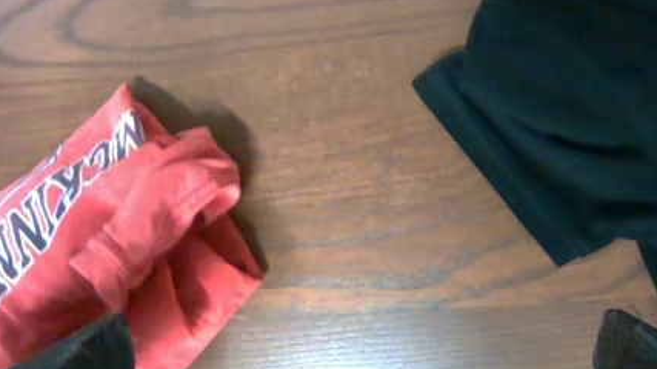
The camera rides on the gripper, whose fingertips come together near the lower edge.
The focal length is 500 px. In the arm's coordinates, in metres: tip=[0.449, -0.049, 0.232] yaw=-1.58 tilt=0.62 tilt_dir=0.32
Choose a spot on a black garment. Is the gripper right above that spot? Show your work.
Black garment: pixel (643, 97)
Where the gripper would land: (444, 279)
Gap right in the image ≈ 0.122 m
Gap up in the image ≈ 0.110 m
Image right, in the arm's axes = (cos(yaw), sin(yaw)) = (cos(-1.58), sin(-1.58)) = (-0.009, -1.000)
Image up, in the arm's axes = (-sin(yaw), cos(yaw)) = (1.000, -0.009)
Move = gap right · image right + gap up · image up = 0.122 · (-0.009, -1.000) + 0.110 · (1.000, -0.009) = (0.109, -0.123) m
Target = tip + move = (0.449, -0.049) + (0.109, -0.123) = (0.558, -0.172) m
Distance to move = √(0.109² + (-0.123)²) = 0.164 m
Lined up (within 0.02 m)? 0.164 ≥ 0.02, so no
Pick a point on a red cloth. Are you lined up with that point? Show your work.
Red cloth: pixel (106, 236)
Where the gripper would land: (444, 279)
Gap right in the image ≈ -0.195 m
Gap up in the image ≈ 0.025 m
Image right, in the arm's axes = (cos(yaw), sin(yaw)) = (cos(-1.58), sin(-1.58)) = (-0.009, -1.000)
Image up, in the arm's axes = (-sin(yaw), cos(yaw)) = (1.000, -0.009)
Move = gap right · image right + gap up · image up = -0.195 · (-0.009, -1.000) + 0.025 · (1.000, -0.009) = (0.027, 0.195) m
Target = tip + move = (0.449, -0.049) + (0.027, 0.195) = (0.476, 0.146) m
Distance to move = √(0.027² + 0.195²) = 0.197 m
Lined up (within 0.02 m)? 0.197 ≥ 0.02, so no
